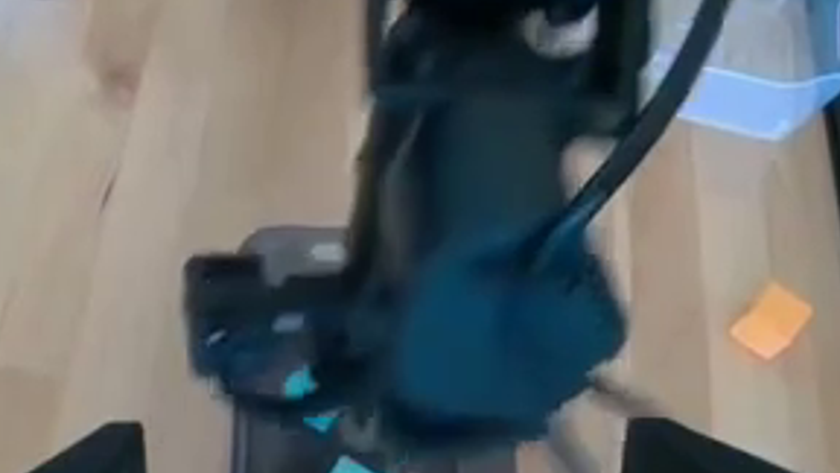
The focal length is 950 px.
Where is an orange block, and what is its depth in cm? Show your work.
Position in the image: (765, 328)
Edges: (750, 348), (795, 295)
Apparent size = √((795 − 750)² + (348 − 295)²) = 70 px
Real size ≈ 4.1 cm
Depth = focal length × real size ÷ apparent size = 950 × 4.1 ÷ 70 = 55.6 cm
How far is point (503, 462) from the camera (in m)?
0.535
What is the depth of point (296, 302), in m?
0.357
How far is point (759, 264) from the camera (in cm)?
61.6
